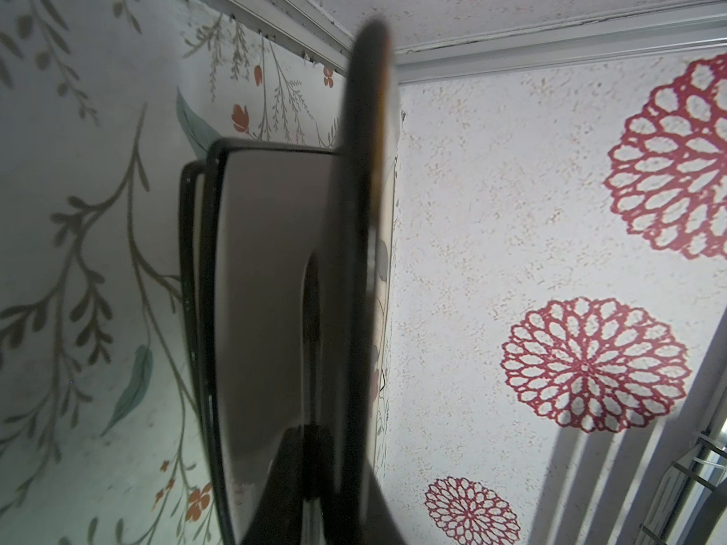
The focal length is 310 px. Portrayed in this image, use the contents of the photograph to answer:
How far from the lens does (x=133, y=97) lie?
0.284 feet

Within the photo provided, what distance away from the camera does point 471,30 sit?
35.8cm

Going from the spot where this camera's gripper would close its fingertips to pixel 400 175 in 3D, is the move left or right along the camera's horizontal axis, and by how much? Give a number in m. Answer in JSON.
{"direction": "right", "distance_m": 0.066}

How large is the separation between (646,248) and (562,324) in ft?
0.421

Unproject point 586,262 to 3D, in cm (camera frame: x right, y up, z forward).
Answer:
(29.2, 1.3, 45.4)

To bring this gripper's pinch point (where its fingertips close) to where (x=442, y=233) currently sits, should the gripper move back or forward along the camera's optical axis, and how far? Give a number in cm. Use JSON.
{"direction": "forward", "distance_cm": 40.5}

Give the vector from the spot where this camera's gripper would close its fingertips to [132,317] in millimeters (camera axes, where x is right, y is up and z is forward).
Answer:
(-65, 36, 1)

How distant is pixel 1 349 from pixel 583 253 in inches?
21.36

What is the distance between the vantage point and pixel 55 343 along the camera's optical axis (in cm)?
7.4

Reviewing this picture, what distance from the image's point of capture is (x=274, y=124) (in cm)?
15.6

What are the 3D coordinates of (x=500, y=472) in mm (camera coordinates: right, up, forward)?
(242, -341, 599)

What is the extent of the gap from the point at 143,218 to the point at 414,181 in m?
0.434

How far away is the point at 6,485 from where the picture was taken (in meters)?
0.067

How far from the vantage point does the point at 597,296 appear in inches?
18.24

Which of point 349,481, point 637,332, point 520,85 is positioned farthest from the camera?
point 637,332

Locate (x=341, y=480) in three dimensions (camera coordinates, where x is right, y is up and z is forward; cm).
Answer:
(-0.5, -4.2, 6.5)

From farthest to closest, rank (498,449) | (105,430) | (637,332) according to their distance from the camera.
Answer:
(498,449), (637,332), (105,430)

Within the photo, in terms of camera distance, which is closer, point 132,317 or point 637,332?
point 132,317

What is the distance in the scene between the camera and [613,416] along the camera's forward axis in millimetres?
506

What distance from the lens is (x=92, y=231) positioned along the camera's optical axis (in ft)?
0.262

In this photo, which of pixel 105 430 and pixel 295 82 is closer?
pixel 105 430

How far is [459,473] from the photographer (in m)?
0.629

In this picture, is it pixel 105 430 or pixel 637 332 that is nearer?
pixel 105 430

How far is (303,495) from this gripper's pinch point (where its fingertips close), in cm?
2.0

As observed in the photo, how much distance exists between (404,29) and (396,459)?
703 mm

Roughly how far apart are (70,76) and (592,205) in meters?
0.514
